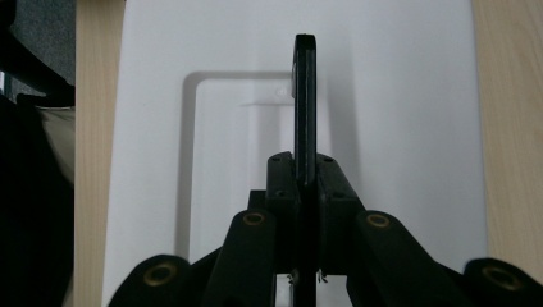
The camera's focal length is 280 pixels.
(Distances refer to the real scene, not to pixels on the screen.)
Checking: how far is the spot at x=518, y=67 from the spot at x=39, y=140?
Around 0.589 m
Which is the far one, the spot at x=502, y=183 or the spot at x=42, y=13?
The spot at x=42, y=13
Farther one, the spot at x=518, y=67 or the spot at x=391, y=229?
The spot at x=518, y=67
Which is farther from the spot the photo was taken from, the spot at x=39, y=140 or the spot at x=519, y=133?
The spot at x=39, y=140
